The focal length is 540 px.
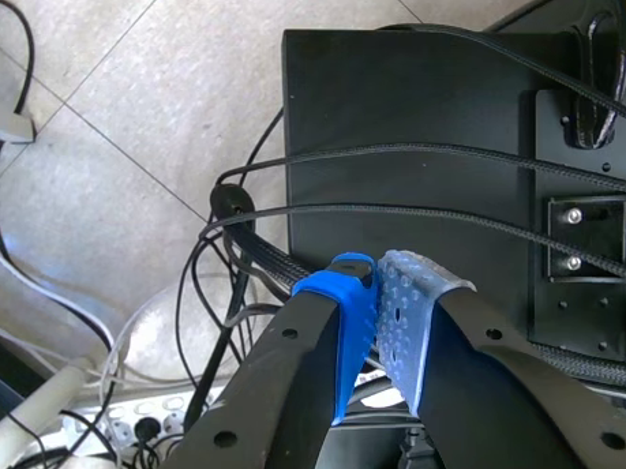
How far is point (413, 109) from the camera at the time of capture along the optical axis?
0.34m

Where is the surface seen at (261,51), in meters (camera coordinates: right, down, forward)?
(-0.077, -0.274, 0.815)

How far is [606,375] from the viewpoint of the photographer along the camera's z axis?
30.9 cm

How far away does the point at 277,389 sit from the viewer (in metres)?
0.08

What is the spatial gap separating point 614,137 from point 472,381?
321 mm

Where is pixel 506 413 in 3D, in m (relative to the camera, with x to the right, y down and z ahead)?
(0.029, 0.027, 0.078)

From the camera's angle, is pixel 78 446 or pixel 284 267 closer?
pixel 284 267

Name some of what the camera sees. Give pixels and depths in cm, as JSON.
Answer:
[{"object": "black box", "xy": [419, 86], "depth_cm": 33.7}]

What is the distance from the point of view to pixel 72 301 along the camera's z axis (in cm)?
81.6

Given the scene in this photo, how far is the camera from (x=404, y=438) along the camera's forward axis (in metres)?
0.34

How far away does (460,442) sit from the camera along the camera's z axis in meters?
0.09

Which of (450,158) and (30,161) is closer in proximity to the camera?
(450,158)

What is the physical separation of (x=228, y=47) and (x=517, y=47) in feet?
1.83

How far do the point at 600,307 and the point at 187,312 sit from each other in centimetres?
61.7

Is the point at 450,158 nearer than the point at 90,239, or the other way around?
the point at 450,158

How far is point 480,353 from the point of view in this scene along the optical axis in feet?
0.27

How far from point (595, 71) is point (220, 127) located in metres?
0.58

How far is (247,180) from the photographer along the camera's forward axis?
0.82 m
